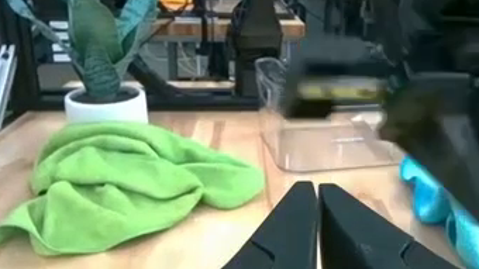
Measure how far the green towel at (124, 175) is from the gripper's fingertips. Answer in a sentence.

The green towel is located 0.368 metres from the end effector's fingertips.

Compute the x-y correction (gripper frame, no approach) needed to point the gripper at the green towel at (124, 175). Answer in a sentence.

To line the gripper up with the green towel at (124, 175) in its own frame, it should move 0.164 metres to the left and 0.143 metres down.

